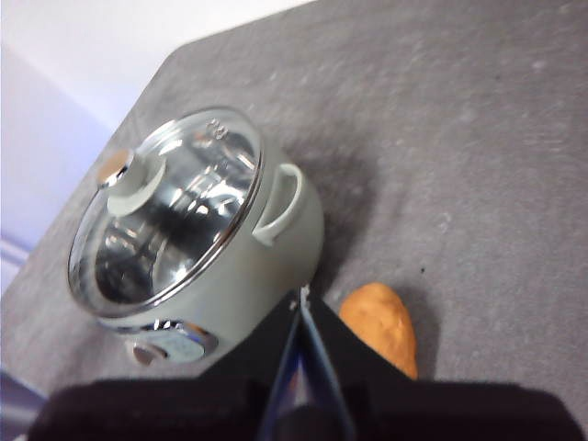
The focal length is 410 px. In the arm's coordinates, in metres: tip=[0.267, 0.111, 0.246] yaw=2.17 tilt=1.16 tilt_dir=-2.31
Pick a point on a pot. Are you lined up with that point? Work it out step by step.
Pot: at (277, 258)
Going straight down, the gripper lands: below the picture
Error right in the picture: about -0.098 m
Error up in the picture: about 0.146 m
Picture right, in the arm's axes = (cos(yaw), sin(yaw)) = (cos(2.17), sin(2.17)) = (-0.564, 0.826)
Picture up, in the arm's axes = (-sin(yaw), cos(yaw)) = (-0.826, -0.564)
Move = error right * picture right + error up * picture up = -0.098 * (-0.564, 0.826) + 0.146 * (-0.826, -0.564) = (-0.065, -0.163) m
Target = tip + move = (0.267, 0.111) + (-0.065, -0.163) = (0.202, -0.052) m
Distance to move = sqrt((-0.065)^2 + (-0.163)^2) = 0.175 m
Lined up (within 0.02 m)? 0.175 >= 0.02, so no
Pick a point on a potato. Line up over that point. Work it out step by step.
Potato: at (381, 323)
Going straight down, the gripper lands: below the picture
Error right in the picture: about -0.023 m
Error up in the picture: about 0.083 m
Picture right, in the arm's axes = (cos(yaw), sin(yaw)) = (cos(2.17), sin(2.17)) = (-0.564, 0.826)
Picture up, in the arm's axes = (-sin(yaw), cos(yaw)) = (-0.826, -0.564)
Move = error right * picture right + error up * picture up = -0.023 * (-0.564, 0.826) + 0.083 * (-0.826, -0.564) = (-0.056, -0.066) m
Target = tip + move = (0.267, 0.111) + (-0.056, -0.066) = (0.211, 0.045) m
Distance to move = sqrt((-0.056)^2 + (-0.066)^2) = 0.087 m
Already lined up (within 0.02 m)? 0.087 >= 0.02, so no
